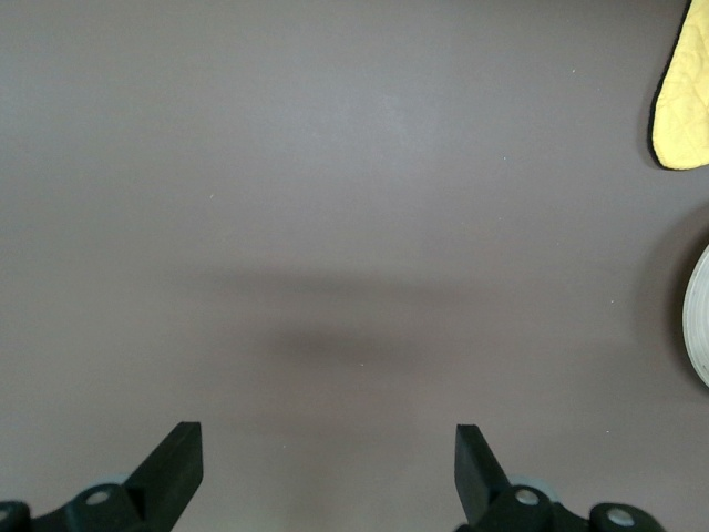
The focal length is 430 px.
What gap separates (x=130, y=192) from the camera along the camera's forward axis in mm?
539

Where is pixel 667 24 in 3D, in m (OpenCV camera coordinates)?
(0.366, -0.291, 0.505)

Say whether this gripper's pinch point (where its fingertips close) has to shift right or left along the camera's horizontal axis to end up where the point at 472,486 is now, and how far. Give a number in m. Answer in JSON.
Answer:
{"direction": "right", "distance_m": 0.045}

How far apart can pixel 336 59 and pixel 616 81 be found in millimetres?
341

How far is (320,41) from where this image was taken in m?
0.507

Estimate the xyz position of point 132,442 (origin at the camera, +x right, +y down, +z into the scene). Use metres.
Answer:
(-0.319, 0.243, 0.602)

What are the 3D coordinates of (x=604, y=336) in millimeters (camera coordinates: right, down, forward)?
(333, 89, 576)

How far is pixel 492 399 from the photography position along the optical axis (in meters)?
0.591

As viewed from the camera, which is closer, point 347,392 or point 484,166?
point 484,166

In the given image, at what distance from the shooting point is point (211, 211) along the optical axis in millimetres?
543

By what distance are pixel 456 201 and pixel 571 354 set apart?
263 mm

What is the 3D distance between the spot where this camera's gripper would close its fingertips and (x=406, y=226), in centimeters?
40.6

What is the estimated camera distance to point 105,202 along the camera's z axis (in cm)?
54.1

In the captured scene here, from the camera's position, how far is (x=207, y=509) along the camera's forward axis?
0.622 m

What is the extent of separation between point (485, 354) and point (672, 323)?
0.255 m

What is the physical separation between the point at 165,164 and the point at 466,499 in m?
0.527

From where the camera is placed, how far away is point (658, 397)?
59.3cm

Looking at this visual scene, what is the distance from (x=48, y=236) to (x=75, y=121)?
0.498 ft

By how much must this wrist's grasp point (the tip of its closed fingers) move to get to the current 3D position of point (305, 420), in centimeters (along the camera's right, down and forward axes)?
(-6.3, 14.6, 43.1)

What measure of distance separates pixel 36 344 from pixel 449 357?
559 mm

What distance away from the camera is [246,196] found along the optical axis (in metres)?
0.540

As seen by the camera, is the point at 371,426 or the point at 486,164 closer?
the point at 486,164

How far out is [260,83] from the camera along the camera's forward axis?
0.516m

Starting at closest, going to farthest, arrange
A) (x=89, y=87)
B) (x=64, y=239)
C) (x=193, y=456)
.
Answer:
1. (x=193, y=456)
2. (x=89, y=87)
3. (x=64, y=239)

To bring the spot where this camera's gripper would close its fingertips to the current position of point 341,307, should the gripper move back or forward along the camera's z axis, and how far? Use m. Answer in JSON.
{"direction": "forward", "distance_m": 0.399}

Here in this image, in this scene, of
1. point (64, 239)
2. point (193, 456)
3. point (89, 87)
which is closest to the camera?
point (193, 456)
